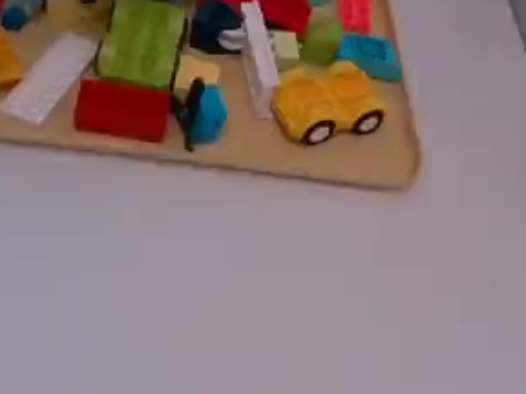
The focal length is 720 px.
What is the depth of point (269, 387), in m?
0.442
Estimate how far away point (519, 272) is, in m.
0.559
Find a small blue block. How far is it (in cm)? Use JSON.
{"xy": [369, 51], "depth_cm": 63.6}
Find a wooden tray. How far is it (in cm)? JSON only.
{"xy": [384, 159], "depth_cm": 58.7}
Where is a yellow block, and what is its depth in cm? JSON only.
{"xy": [190, 70], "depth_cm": 56.1}
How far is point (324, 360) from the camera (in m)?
0.464
